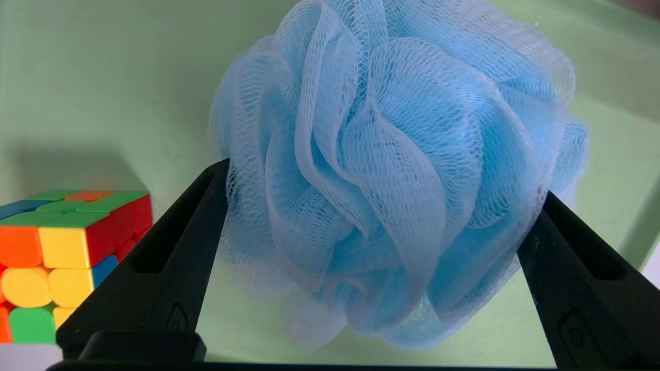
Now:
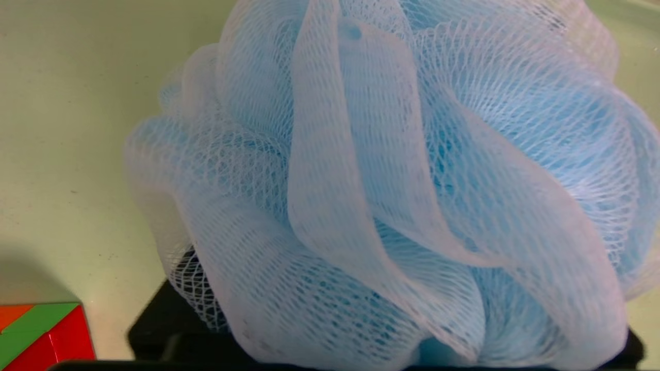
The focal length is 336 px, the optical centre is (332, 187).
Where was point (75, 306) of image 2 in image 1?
[144, 195]
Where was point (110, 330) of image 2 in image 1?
hidden
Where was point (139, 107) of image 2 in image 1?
[211, 44]
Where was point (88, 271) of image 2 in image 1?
[158, 167]
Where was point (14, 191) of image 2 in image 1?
[113, 101]
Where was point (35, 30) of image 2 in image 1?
out of view
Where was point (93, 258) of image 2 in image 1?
[162, 157]
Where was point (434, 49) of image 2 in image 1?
out of view
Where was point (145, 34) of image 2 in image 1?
out of view
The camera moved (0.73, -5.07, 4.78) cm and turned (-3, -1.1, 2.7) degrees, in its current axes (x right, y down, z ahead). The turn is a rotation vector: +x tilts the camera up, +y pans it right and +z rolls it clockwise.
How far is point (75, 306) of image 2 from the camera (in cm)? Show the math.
Match in image 1: (144, 195)
Lens distortion: small
Corrected for the turn = (144, 195) rotated by (3, 1.1, -2.7) degrees = (153, 186)
Shift in y = 186 - 306 = -120 px
Pixels from centre = 186 - 187 = -1 px
Depth = (focal length * move down - pixels from centre * move ahead) / shift = (336 * (-5.07) - (-1) * 4.78) / (-120) = (-1703.52 - (-4.78)) / (-120) = -1698.74 / (-120) = 14.2 cm
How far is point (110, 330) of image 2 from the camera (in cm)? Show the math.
Match in image 1: hidden, so can't triangulate
Depth ≈ 14.5 cm
